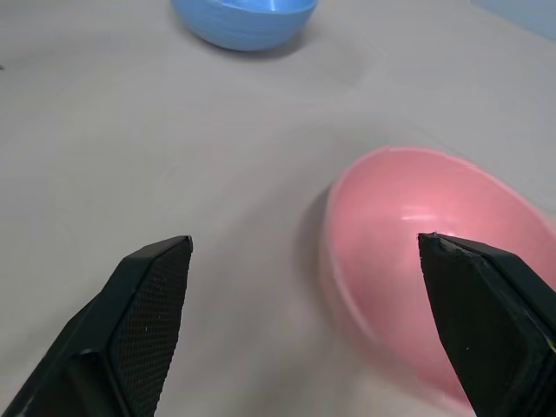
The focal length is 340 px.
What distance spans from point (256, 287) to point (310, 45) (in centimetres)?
25.8

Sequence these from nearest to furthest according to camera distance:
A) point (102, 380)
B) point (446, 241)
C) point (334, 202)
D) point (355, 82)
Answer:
point (102, 380)
point (446, 241)
point (334, 202)
point (355, 82)

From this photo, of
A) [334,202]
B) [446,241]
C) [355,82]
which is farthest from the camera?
[355,82]

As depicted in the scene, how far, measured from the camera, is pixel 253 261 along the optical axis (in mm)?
192

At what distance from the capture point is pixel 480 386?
7.0cm

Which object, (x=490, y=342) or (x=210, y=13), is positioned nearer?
(x=490, y=342)

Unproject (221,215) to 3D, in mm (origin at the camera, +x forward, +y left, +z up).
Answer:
(206, 31, -4)

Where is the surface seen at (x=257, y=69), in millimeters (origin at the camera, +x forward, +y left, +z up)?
(297, 14, 120)

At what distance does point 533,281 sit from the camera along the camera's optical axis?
6.7 centimetres

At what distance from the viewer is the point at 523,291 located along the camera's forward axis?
2.52 inches

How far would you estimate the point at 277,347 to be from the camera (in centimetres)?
16.8

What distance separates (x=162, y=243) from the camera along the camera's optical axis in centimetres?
9.2

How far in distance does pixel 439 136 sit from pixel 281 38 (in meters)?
0.166

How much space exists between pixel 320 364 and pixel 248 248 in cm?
7.2

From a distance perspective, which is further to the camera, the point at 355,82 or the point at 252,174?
the point at 355,82

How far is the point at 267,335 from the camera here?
0.170 m

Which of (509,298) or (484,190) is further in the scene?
(484,190)

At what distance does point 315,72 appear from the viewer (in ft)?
1.031

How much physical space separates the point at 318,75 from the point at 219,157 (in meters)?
0.144

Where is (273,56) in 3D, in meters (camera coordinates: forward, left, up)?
(0.312, 0.001, 0.138)

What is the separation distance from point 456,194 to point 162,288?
0.641 feet

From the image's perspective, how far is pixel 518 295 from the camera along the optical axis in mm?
64
